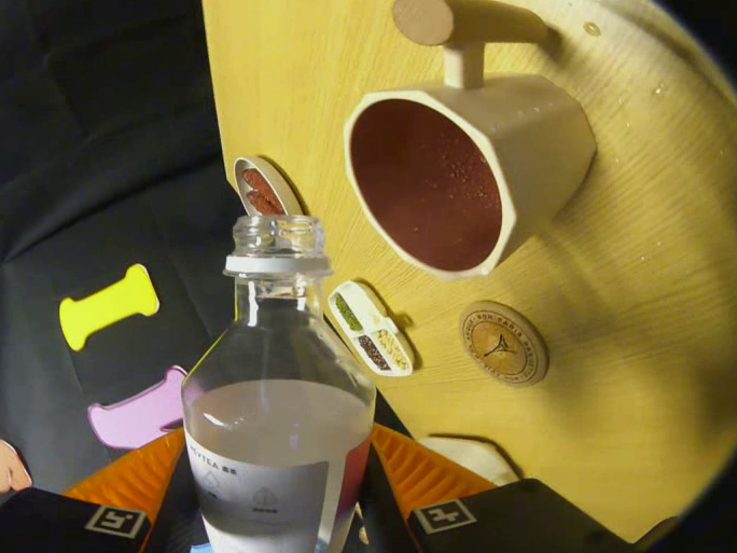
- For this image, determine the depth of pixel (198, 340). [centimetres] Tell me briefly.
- The distance between the lens and pixel (198, 340) is 70.1 cm.
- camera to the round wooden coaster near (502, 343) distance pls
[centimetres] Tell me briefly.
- The round wooden coaster near (502, 343) has a depth from the camera of 30.7 cm.
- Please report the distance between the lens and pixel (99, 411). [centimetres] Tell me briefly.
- The z-distance from the camera to pixel (99, 411) is 57.4 cm.
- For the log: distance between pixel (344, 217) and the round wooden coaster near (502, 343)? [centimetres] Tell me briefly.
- From pixel (344, 217) to the round wooden coaster near (502, 343) it is 25.6 cm.
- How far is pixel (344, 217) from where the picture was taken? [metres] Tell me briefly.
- Relative to the camera, pixel (344, 217) sits at a depth of 0.439 m.
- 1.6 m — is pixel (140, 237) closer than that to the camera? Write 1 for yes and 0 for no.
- 1
